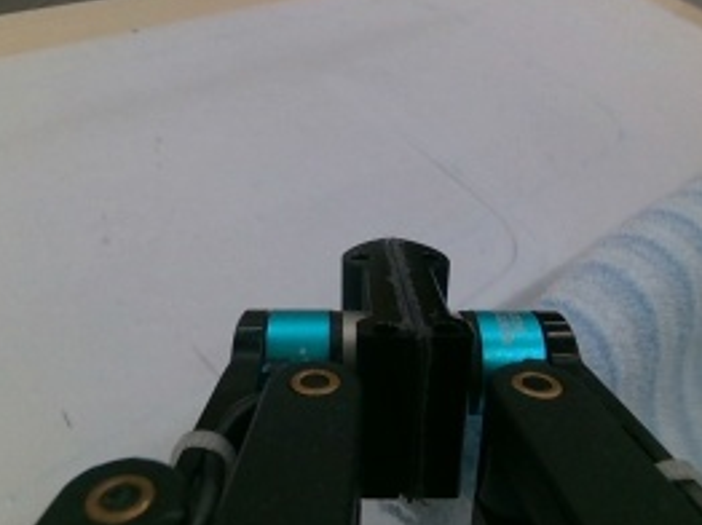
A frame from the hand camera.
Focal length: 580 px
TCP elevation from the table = 0.08 m
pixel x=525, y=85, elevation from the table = 0.00 m
